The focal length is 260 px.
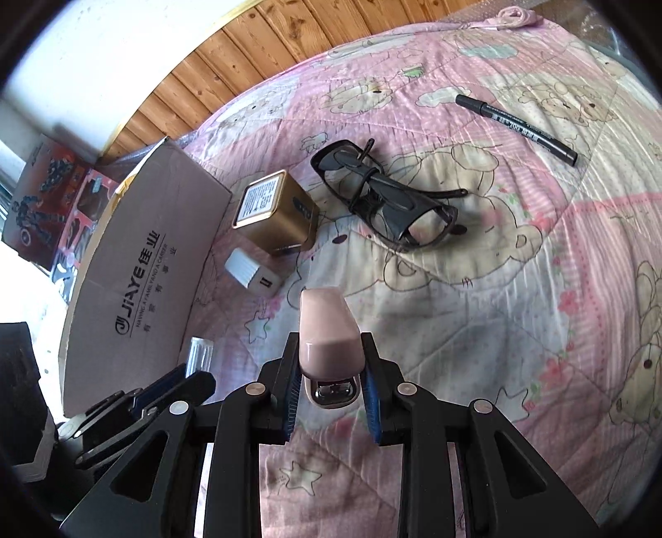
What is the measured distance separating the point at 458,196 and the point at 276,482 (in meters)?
0.238

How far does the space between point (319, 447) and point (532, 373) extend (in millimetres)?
132

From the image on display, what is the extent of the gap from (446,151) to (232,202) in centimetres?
25.1

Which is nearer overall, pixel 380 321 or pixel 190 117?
pixel 380 321

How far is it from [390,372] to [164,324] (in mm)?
230

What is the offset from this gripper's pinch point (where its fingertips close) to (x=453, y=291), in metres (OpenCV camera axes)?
(0.074, -0.026, 0.009)

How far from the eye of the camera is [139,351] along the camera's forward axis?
0.190 m

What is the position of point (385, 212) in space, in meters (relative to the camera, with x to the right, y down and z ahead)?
(0.037, -0.039, 0.158)

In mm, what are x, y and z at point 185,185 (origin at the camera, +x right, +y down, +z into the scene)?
(-158, -99, 240)

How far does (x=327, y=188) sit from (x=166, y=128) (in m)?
0.694

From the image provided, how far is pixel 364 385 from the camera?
0.295ft

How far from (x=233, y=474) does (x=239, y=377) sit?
153 millimetres

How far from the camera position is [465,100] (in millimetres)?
181

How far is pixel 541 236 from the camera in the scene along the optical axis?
0.120m

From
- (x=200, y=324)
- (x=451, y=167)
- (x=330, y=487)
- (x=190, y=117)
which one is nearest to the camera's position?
(x=330, y=487)

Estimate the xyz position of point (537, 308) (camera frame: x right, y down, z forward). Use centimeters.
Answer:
(12.0, 1.9, 10.8)

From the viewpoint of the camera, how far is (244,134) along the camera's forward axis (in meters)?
0.394

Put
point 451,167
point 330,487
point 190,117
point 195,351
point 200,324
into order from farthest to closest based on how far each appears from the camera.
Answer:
point 190,117 → point 200,324 → point 451,167 → point 195,351 → point 330,487

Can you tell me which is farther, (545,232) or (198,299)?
(198,299)

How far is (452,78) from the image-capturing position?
0.221 metres

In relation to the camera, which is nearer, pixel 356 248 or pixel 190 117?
pixel 356 248

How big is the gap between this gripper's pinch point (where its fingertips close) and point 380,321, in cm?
4.0

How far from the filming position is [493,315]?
12.1cm

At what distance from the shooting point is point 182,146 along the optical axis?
61.0 centimetres

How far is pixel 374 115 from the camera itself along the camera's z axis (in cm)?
24.6

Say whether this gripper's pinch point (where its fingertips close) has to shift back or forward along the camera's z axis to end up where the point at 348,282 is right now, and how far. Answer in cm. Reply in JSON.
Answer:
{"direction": "forward", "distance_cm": 4.6}

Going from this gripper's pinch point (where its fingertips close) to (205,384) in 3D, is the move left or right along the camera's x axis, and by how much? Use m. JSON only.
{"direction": "left", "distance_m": 0.079}
